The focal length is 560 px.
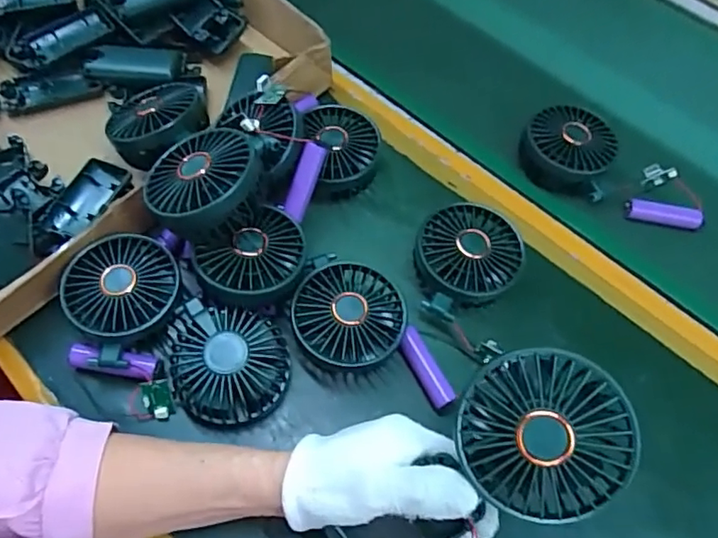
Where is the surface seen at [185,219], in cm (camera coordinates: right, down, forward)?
(-12.2, -3.5, 39.0)

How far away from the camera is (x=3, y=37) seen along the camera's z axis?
1.739 ft

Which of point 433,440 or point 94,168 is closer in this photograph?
point 433,440

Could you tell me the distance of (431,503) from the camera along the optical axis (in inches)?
11.76

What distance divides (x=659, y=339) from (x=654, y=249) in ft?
0.373

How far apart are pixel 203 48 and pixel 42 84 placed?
16.2cm

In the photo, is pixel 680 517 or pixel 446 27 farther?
pixel 446 27

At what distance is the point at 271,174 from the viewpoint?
453 mm

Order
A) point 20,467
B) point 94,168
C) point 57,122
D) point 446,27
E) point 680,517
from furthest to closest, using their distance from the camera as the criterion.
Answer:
point 446,27, point 57,122, point 94,168, point 680,517, point 20,467

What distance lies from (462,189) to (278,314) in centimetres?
21.8

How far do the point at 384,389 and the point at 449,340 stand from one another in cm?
6.9

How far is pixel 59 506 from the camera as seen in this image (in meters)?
0.331

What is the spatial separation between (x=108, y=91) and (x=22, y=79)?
87 millimetres

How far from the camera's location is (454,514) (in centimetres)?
30.0

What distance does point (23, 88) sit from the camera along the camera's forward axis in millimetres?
537

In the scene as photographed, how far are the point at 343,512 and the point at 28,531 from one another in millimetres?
187

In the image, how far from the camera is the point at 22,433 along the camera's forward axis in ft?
1.104

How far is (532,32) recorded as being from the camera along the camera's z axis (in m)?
0.720

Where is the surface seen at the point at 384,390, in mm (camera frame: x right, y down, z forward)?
(19, 95, 440)

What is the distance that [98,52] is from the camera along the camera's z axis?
1.773ft

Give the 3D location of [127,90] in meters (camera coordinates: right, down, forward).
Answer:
(-0.226, -0.174, 0.537)

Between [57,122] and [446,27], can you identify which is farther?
[446,27]

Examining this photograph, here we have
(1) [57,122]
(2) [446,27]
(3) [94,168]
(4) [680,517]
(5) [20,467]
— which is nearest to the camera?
(5) [20,467]
